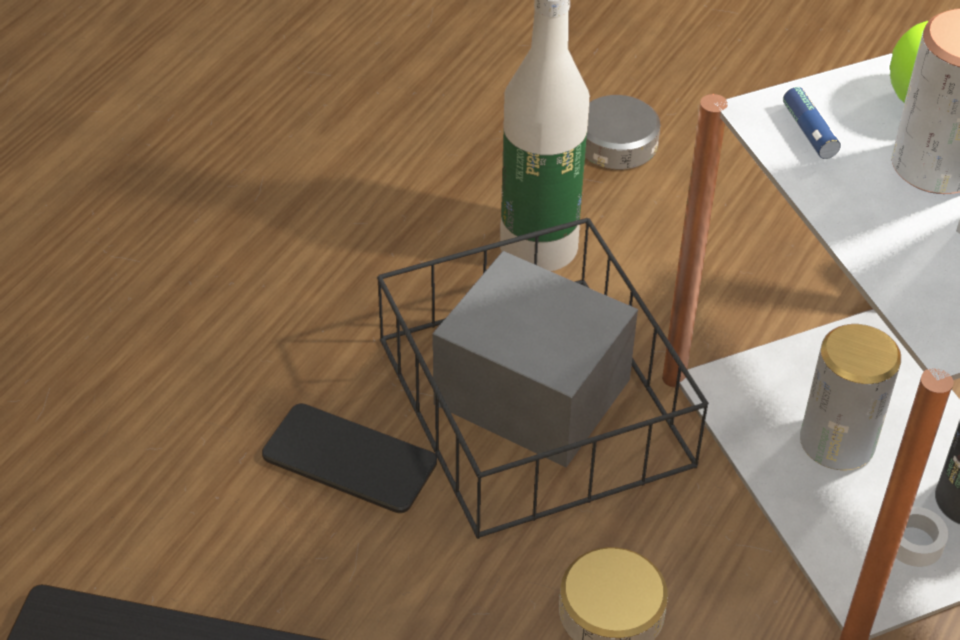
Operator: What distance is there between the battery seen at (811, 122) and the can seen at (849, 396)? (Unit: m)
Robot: 0.25
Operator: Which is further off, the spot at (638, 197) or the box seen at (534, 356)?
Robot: spot at (638, 197)
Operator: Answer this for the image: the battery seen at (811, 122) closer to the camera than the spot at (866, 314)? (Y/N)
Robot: Y
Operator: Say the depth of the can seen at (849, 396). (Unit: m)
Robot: 1.38
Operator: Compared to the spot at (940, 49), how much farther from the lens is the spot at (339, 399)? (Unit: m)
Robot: 0.36
